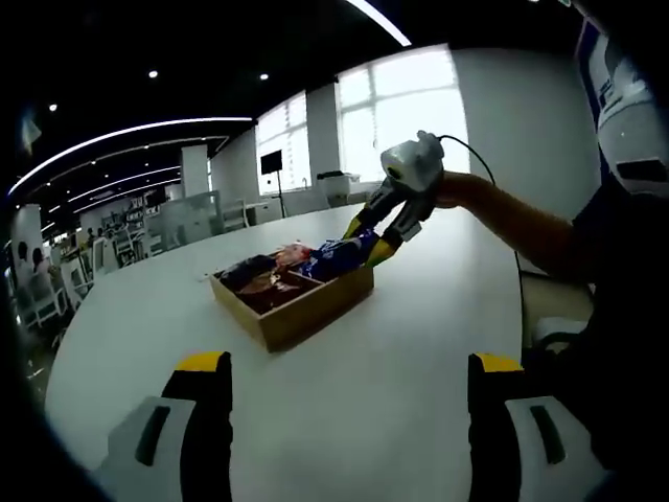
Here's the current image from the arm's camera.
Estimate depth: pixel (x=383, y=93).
about 2.2 m
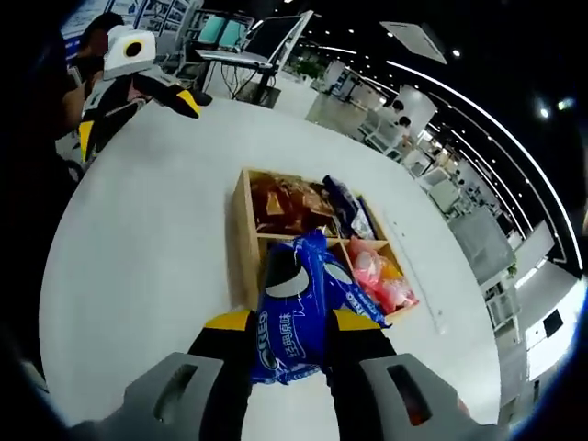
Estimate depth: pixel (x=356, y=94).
about 4.4 m
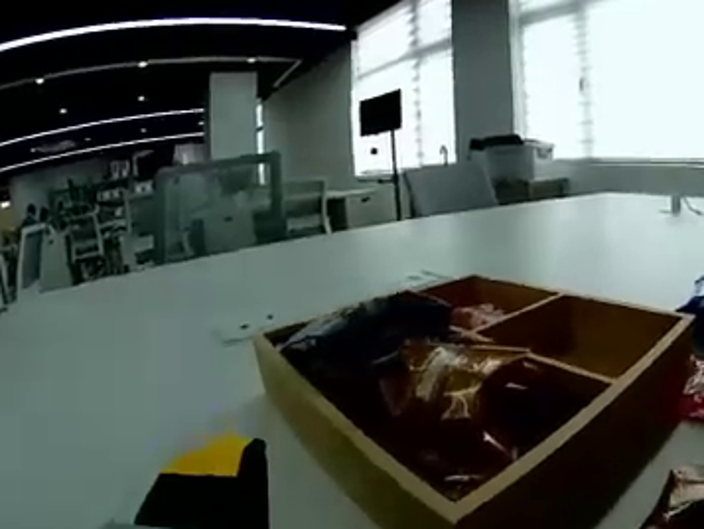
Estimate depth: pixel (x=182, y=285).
about 0.7 m
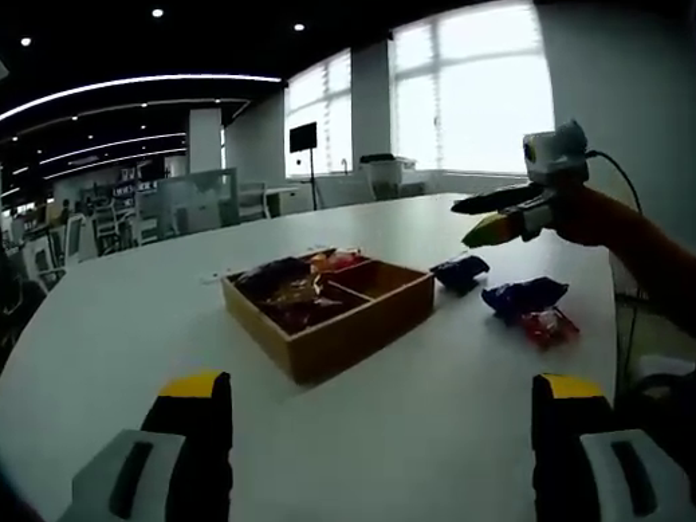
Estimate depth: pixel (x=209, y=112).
about 4.6 m
